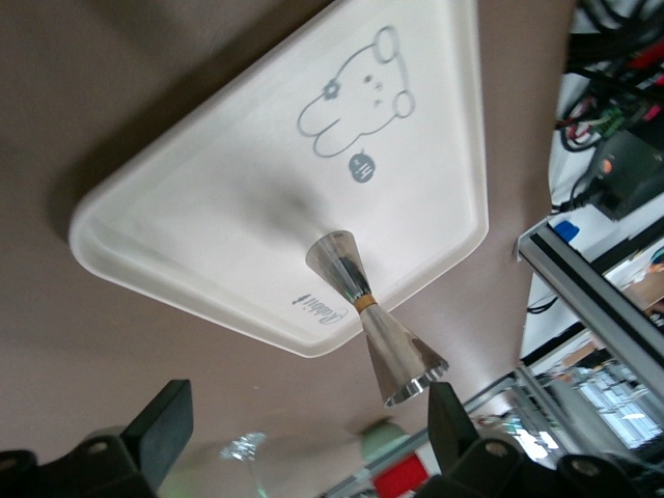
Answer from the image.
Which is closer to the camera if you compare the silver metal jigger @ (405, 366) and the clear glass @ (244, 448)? silver metal jigger
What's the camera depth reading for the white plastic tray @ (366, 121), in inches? 8.8
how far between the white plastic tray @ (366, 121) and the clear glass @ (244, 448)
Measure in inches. 20.7
